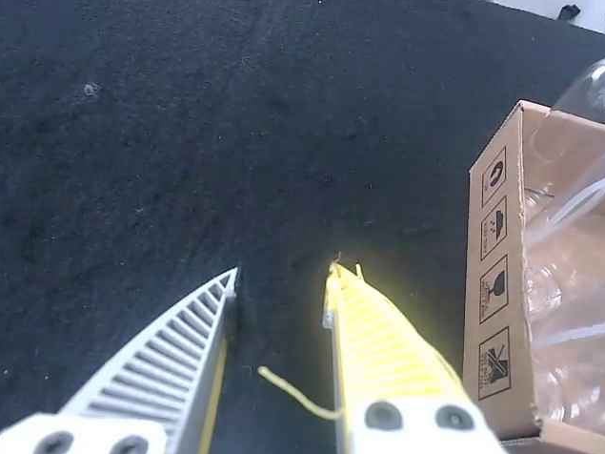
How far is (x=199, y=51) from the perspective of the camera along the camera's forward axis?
1.064ft

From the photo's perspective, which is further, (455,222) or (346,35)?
(346,35)

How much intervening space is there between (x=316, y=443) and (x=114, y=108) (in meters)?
0.23

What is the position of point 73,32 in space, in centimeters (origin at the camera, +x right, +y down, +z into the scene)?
(-17.4, -14.8, 32.7)

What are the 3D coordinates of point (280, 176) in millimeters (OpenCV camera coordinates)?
(-13, -29, 253)

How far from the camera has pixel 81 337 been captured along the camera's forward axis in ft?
0.61

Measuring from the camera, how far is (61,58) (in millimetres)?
307

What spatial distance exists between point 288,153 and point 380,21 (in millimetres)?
184

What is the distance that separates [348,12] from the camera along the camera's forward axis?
376mm

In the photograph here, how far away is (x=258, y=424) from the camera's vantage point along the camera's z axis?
17.2cm

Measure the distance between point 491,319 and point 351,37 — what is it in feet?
0.86

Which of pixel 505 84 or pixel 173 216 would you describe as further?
pixel 505 84

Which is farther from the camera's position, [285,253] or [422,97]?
[422,97]

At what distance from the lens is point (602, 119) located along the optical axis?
0.20 metres

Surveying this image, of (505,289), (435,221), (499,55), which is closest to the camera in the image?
(505,289)

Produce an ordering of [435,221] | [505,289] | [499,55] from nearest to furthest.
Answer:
[505,289], [435,221], [499,55]

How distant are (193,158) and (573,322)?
21.8 cm

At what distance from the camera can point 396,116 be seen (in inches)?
11.59

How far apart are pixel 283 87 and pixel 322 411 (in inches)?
8.59

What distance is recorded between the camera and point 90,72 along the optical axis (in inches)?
11.86

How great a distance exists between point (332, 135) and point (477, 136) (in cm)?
9.8

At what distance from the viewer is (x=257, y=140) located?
0.27 metres

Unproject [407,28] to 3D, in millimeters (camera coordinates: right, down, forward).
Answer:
(89, -169, 367)
